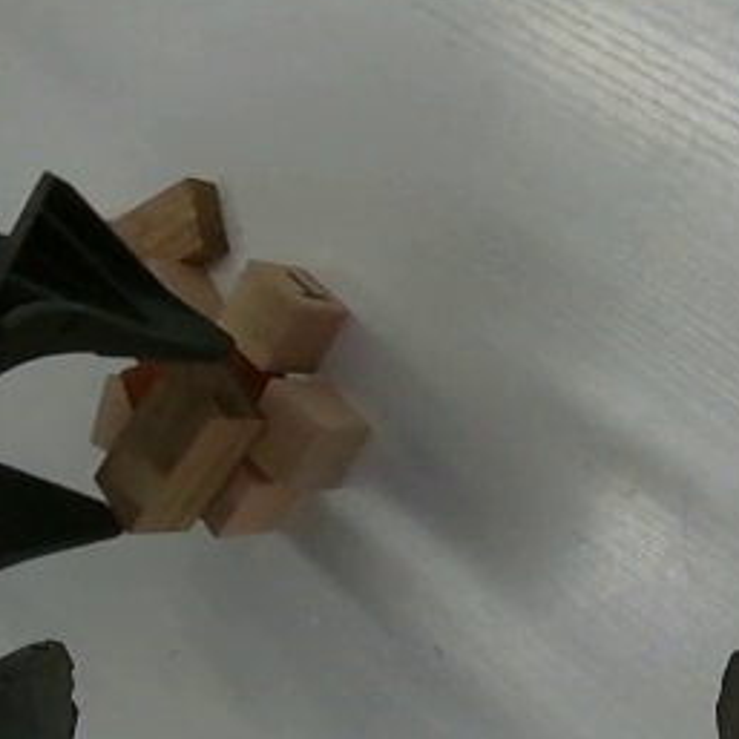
**width of the rectangular block located at <280, 317>? Answer in a sentence.**
Measured across, the rectangular block located at <280, 317> comes to 3.9 centimetres.

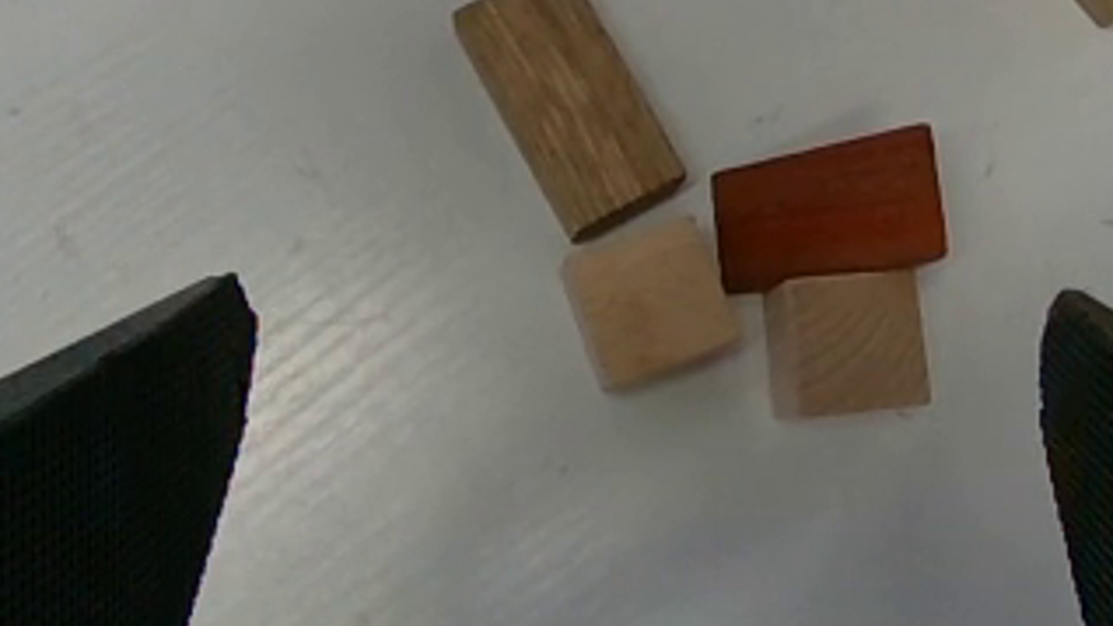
**width of the tan cube located at <652, 313>? Answer in a sentence.**
Measured across, the tan cube located at <652, 313> comes to 3.0 centimetres.

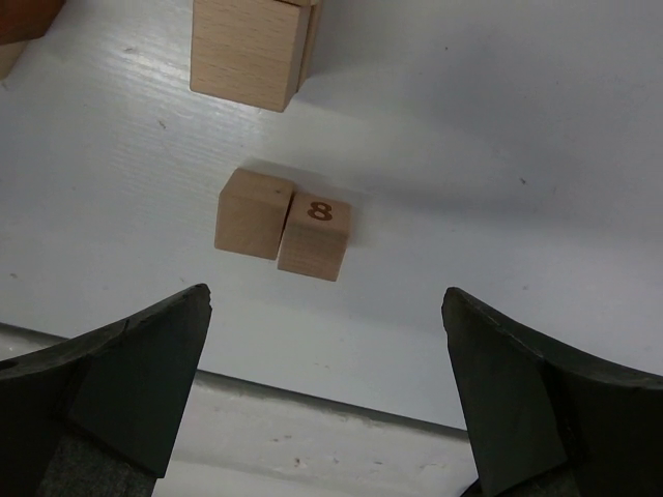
**width of the plain tan cube located at <254, 201>? Answer in a sentence.**
Measured across, the plain tan cube located at <254, 201> comes to 3.0 centimetres.

